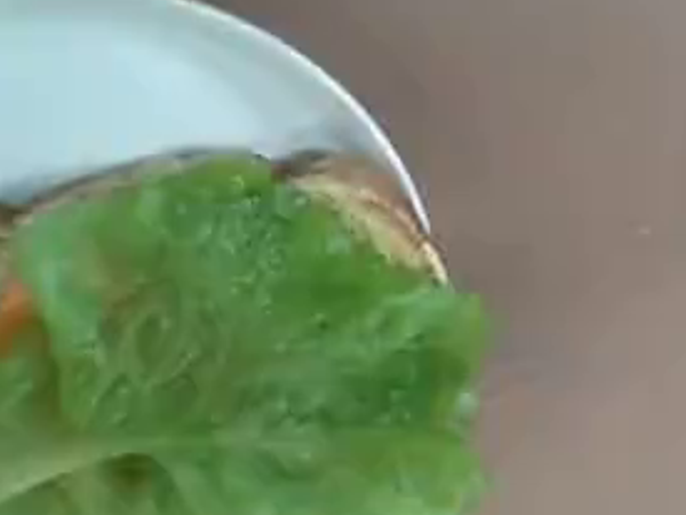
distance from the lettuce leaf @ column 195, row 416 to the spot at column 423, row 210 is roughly 9.1cm
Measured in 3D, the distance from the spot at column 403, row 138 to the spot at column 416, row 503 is 9.6cm.
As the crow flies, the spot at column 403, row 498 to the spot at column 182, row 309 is 7.3cm.
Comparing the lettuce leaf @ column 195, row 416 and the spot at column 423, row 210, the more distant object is the spot at column 423, row 210.
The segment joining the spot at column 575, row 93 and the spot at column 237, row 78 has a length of 9.8cm.
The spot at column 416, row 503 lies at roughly 23.6cm from the camera.
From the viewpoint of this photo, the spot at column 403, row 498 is 23.5cm away.
